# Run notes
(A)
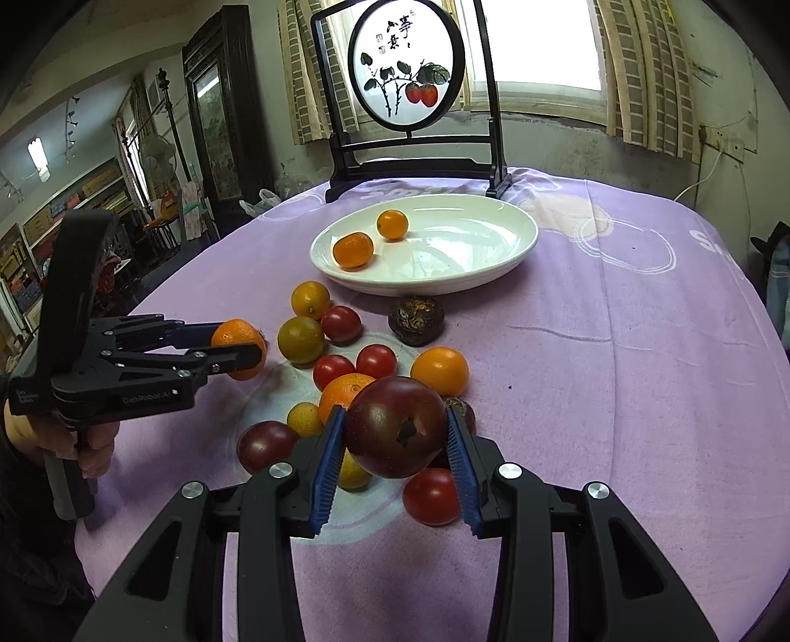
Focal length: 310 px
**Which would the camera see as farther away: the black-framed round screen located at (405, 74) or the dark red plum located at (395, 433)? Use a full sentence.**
From the camera's viewpoint, the farther of the black-framed round screen located at (405, 74) and the dark red plum located at (395, 433) is the black-framed round screen.

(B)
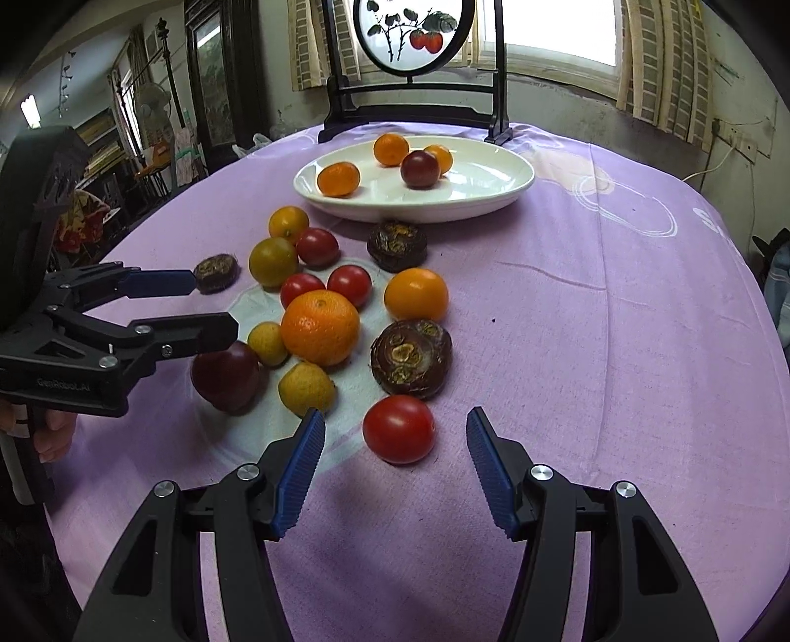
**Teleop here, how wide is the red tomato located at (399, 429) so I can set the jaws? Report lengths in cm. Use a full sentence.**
The true width of the red tomato located at (399, 429) is 3.1 cm.

